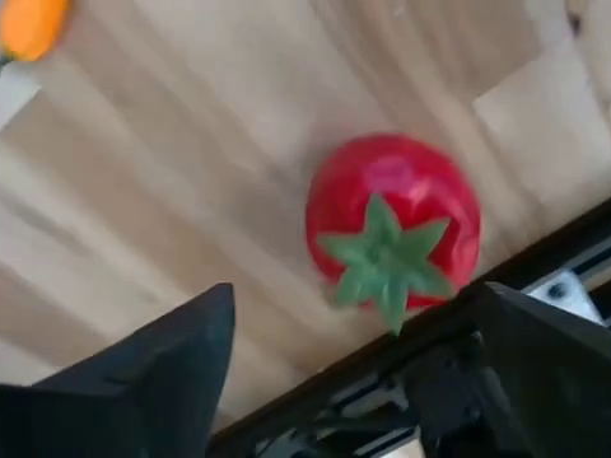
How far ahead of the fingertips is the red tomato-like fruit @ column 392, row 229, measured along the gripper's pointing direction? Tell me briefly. About 31 mm.
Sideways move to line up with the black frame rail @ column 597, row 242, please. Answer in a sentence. I'd say 121 mm to the right.
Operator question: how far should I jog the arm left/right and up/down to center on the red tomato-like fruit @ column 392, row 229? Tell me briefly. Approximately 11 mm to the right and 8 mm up.
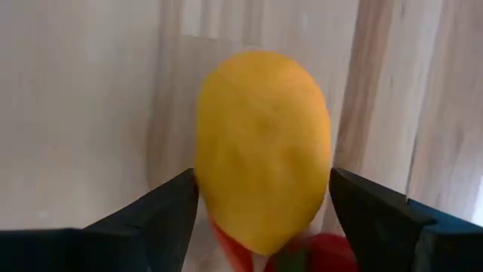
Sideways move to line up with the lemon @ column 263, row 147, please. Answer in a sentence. I'd say 5 mm to the left.
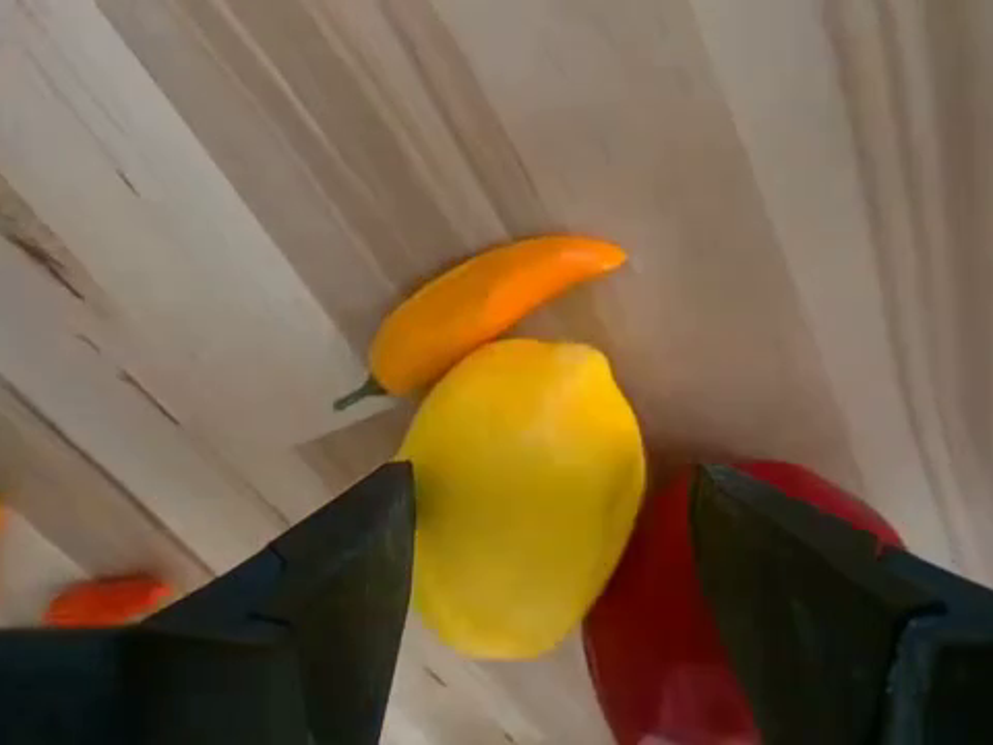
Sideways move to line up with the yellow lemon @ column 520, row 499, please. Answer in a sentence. I'd say 7 mm to the left.
